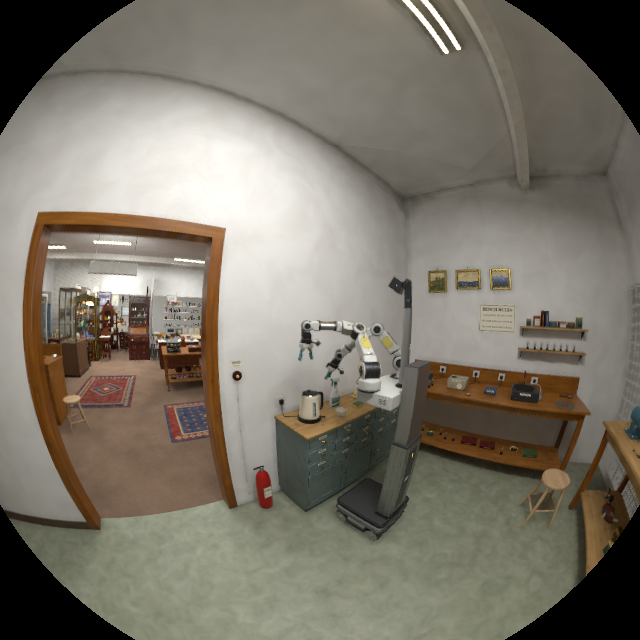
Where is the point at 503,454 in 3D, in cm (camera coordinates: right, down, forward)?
(196.9, 144.4, 149.4)

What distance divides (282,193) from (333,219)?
57.9 centimetres

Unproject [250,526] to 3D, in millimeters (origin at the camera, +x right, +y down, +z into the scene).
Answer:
(-532, 1580, 1122)

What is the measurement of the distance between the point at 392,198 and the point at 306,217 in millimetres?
1742

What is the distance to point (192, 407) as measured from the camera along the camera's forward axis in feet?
10.30

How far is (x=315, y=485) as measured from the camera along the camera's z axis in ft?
4.52

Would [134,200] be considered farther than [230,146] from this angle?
No

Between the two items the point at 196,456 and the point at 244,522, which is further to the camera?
the point at 196,456

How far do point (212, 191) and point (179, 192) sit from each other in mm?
230

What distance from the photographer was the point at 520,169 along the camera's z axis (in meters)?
1.29

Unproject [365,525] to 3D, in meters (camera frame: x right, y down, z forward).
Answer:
(0.320, 1.444, 1.069)

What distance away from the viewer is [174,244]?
16.735ft

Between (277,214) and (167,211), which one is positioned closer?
(167,211)

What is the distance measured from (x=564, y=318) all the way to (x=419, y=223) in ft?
7.69

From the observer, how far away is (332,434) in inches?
57.42

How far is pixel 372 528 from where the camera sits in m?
1.03

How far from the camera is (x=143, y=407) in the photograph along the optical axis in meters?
2.70

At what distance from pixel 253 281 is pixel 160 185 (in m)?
0.93

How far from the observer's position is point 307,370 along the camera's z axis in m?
1.81

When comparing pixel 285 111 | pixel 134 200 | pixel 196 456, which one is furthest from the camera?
pixel 196 456

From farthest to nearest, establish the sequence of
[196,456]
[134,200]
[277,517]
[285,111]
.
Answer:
[196,456], [285,111], [277,517], [134,200]

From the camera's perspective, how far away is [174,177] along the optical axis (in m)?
1.00

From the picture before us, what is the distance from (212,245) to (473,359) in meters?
2.92
